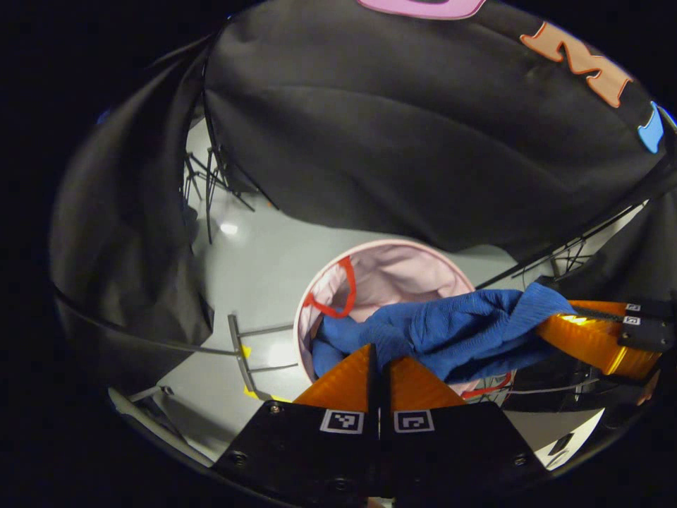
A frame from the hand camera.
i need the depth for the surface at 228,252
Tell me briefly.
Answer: The surface at 228,252 lies at roughly 0.884 metres from the camera.
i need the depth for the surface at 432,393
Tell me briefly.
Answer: The surface at 432,393 lies at roughly 0.077 metres from the camera.
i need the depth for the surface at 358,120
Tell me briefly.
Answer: The surface at 358,120 lies at roughly 0.434 metres from the camera.
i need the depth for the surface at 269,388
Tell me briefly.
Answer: The surface at 269,388 lies at roughly 0.617 metres from the camera.
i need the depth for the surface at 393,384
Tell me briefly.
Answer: The surface at 393,384 lies at roughly 0.089 metres from the camera.
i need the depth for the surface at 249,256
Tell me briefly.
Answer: The surface at 249,256 lies at roughly 0.882 metres from the camera.
